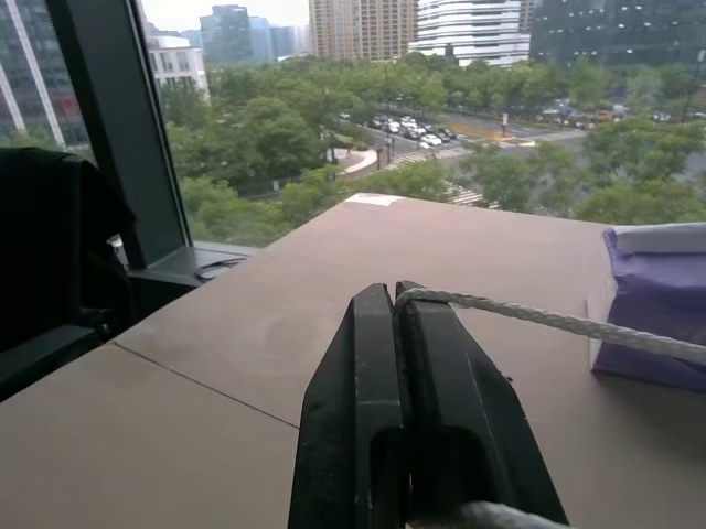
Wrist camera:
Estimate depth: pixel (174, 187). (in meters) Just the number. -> 1.215
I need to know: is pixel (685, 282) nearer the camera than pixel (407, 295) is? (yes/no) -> no
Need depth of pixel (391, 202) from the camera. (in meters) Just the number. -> 0.712
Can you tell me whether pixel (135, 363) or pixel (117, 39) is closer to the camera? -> pixel (135, 363)
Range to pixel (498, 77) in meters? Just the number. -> 0.881
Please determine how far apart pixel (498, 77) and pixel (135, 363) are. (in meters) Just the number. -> 0.843
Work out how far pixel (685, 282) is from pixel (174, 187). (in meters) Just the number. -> 1.196
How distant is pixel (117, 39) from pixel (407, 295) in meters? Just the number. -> 1.231
